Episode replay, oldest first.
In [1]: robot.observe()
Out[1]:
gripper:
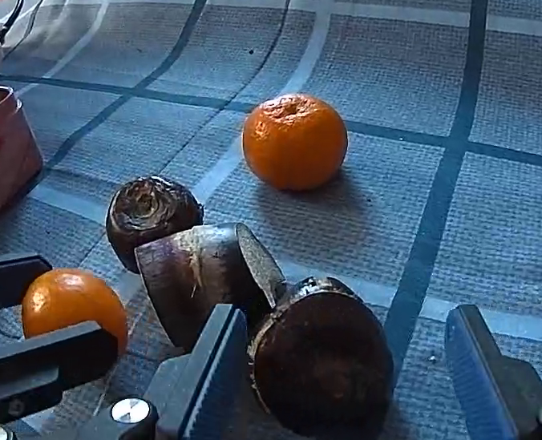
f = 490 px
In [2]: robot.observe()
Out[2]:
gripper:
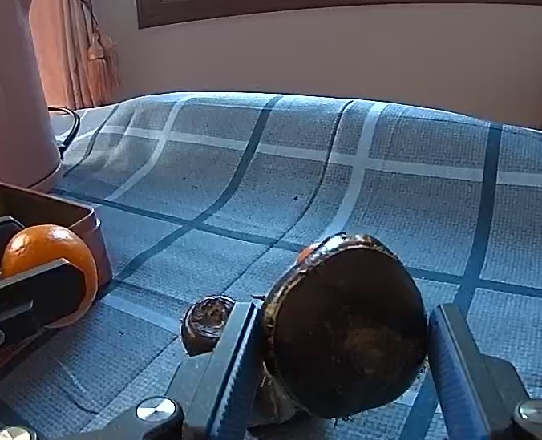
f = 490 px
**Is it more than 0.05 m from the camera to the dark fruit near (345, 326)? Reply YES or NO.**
YES

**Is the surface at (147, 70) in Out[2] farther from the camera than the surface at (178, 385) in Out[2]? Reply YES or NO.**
YES

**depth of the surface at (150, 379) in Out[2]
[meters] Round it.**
0.24 m

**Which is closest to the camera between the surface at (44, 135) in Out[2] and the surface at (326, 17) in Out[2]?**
the surface at (44, 135) in Out[2]

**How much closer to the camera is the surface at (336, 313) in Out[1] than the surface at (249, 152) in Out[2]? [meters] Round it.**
0.30 m

